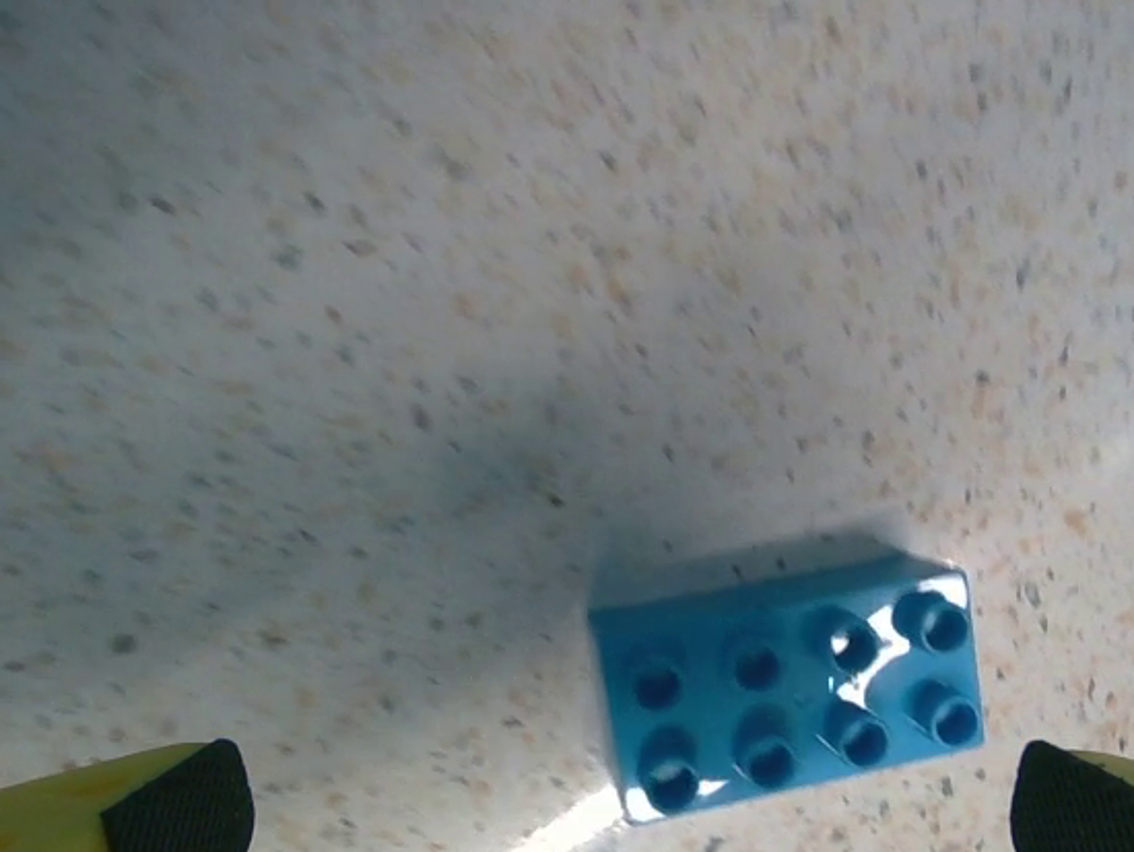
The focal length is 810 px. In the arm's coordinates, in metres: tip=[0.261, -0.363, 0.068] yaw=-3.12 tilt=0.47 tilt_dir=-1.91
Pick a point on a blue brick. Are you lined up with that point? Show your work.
Blue brick: pixel (755, 690)
Spot straight below the gripper: (594, 702)
Gap right in the picture ≈ 0.025 m
Gap up in the picture ≈ 0.002 m
Picture right, in the arm's axes = (cos(yaw), sin(yaw)) = (cos(-3.12), sin(-3.12)) = (-1.000, -0.022)
Picture up, in the arm's axes = (-sin(yaw), cos(yaw)) = (0.022, -1.000)
Move = gap right * picture right + gap up * picture up = 0.025 * (-1.000, -0.022) + 0.002 * (0.022, -1.000) = (-0.025, -0.003) m
New position = tip + move = (0.261, -0.363) + (-0.025, -0.003) = (0.236, -0.366) m
Distance to move = sqrt((-0.025)^2 + (-0.003)^2) = 0.025 m
Lined up (within 0.02 m)? 0.025 >= 0.02, so no
